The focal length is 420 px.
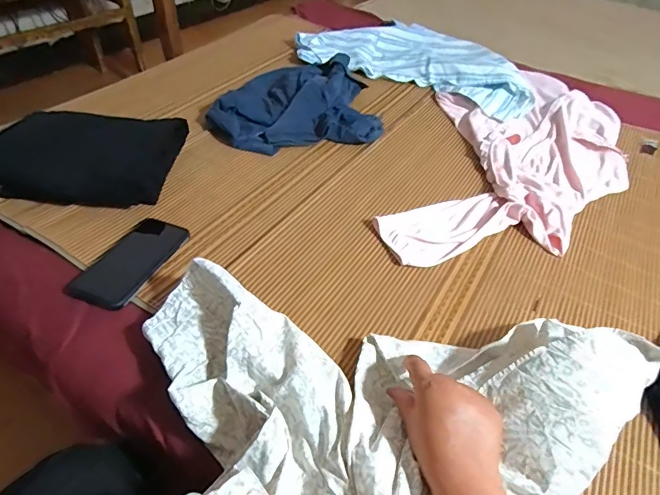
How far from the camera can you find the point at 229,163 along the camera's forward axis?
2.527ft

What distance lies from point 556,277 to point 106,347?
62.8cm

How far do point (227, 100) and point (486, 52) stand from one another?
2.249ft

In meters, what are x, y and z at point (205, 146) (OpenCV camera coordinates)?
(-0.236, -0.191, 0.796)

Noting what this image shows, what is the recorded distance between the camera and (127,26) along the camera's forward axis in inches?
60.47

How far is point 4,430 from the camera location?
2.711 feet

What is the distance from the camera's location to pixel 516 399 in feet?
1.366

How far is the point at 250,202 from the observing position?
27.41 inches

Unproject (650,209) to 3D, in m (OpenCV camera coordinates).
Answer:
(0.607, -0.071, 0.799)

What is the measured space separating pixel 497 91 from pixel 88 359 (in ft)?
3.211

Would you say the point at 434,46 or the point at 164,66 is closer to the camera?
the point at 164,66

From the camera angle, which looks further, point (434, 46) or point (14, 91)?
point (14, 91)

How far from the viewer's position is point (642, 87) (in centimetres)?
119.6

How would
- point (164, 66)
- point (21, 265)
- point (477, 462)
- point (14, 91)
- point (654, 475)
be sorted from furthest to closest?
point (14, 91), point (164, 66), point (21, 265), point (654, 475), point (477, 462)

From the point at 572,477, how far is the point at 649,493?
0.144m

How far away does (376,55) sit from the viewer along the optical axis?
1108 millimetres

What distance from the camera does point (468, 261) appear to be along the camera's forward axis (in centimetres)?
64.4

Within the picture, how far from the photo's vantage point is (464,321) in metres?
0.570

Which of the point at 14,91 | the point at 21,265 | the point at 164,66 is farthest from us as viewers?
the point at 14,91

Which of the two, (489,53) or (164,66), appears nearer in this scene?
(164,66)

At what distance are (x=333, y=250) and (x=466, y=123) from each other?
49.8 centimetres

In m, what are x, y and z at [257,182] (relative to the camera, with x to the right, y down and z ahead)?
(-0.126, -0.113, 0.735)

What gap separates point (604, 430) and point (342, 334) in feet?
0.940
